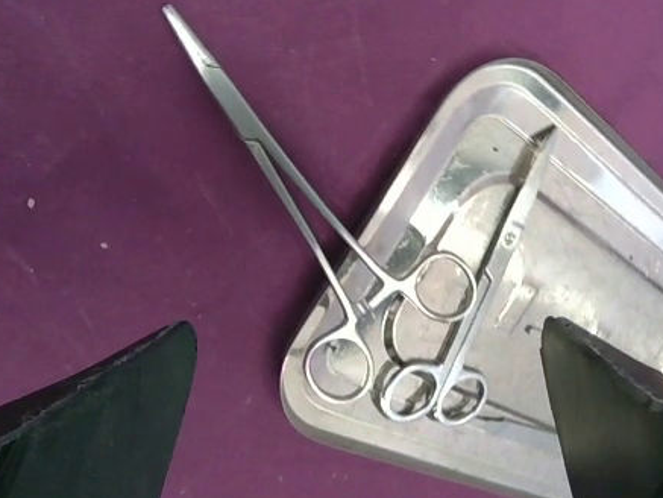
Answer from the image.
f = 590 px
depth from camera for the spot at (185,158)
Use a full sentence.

The spot at (185,158) appears at a camera distance of 187 mm.

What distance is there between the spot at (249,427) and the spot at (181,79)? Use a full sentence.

The actual distance between the spot at (249,427) and the spot at (181,79) is close to 128 mm.

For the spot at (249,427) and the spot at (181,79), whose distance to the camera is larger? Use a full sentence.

When the spot at (249,427) and the spot at (181,79) are compared by camera distance, the farther is the spot at (249,427).

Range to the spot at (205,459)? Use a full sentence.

The camera sees the spot at (205,459) at a depth of 227 mm.

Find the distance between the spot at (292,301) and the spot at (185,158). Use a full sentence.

The segment joining the spot at (292,301) and the spot at (185,158) has a length of 63 mm.

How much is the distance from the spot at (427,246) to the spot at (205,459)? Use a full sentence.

Measured in 3D, the distance from the spot at (427,246) to the spot at (205,459) is 114 mm.

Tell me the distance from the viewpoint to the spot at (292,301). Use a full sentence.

From the viewpoint of this photo, the spot at (292,301) is 217 mm away.

